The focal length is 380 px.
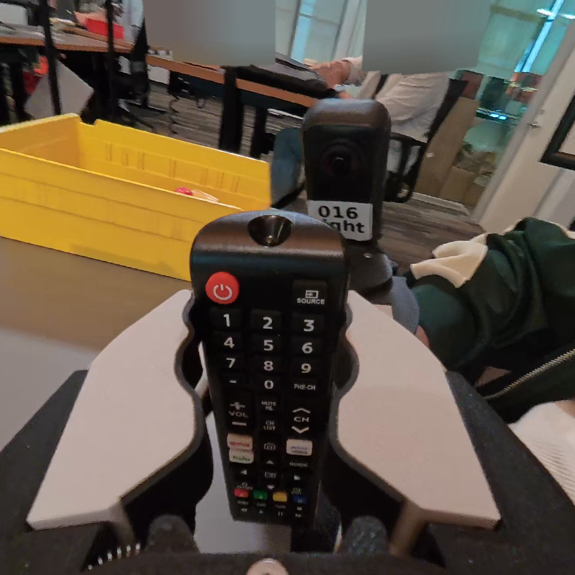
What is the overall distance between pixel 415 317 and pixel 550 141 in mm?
786

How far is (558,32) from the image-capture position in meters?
4.577

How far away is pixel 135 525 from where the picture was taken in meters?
0.060

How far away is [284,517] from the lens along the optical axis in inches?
6.41

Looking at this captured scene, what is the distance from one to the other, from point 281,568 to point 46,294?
39.0cm

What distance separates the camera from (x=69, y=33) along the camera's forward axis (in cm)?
338.7

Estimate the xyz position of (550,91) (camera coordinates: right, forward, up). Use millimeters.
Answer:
(2095, 3337, 1524)

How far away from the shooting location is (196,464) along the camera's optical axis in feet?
0.223

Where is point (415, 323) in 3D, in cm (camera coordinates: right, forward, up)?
(6.4, 19.4, -2.1)

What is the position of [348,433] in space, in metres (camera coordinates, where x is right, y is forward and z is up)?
(0.012, 0.073, -0.029)

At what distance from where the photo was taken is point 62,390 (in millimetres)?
82

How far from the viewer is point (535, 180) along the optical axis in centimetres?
320.0

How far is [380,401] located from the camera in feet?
0.267

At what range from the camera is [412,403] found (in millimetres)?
81
